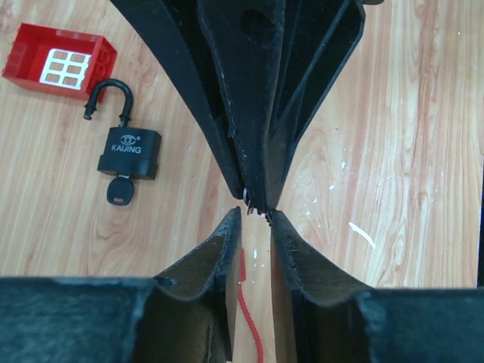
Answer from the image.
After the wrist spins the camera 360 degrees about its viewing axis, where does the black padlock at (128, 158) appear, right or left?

left

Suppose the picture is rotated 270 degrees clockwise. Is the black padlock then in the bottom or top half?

bottom

